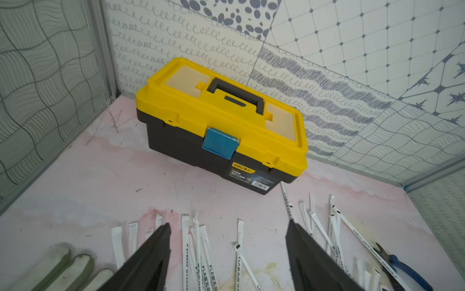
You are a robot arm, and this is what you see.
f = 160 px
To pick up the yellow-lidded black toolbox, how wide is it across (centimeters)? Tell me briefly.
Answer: Somewhere near 22.3 cm.
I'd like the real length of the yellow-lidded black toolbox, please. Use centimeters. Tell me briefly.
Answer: I'd put the yellow-lidded black toolbox at 36.3 cm.
